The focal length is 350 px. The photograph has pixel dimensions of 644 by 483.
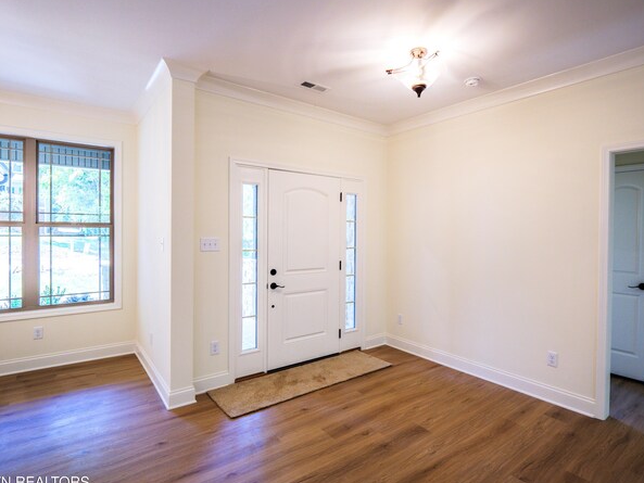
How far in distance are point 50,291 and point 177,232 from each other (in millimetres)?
2118

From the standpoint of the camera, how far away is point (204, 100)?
319 cm

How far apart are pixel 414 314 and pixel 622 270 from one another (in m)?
2.20

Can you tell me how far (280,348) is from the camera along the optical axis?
3.72m

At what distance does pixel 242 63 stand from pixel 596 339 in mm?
3663

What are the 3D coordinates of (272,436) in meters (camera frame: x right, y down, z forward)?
(-0.36, 1.43, 2.53)

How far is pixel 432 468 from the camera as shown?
221cm

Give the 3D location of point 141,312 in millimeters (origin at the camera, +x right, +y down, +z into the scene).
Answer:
(-2058, 809, 4009)

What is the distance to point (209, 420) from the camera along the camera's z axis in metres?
2.74

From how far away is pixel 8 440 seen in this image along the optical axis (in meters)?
2.48

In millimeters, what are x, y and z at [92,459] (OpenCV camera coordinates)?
(-1491, 1423, 2281)

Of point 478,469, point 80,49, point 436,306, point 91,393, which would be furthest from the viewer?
point 436,306

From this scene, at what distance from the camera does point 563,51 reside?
8.53ft

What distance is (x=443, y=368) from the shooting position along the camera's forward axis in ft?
12.5

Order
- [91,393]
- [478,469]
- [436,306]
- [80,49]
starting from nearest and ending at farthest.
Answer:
[478,469] < [80,49] < [91,393] < [436,306]

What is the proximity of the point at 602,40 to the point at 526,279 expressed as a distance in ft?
6.39

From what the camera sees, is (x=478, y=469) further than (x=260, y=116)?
No

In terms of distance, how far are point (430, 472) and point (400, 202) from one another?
303cm

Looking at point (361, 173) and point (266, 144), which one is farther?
point (361, 173)

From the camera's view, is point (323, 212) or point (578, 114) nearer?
point (578, 114)

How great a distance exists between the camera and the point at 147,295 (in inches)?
148

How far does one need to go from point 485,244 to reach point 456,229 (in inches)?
14.5

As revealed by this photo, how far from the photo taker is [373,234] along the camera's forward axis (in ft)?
14.8
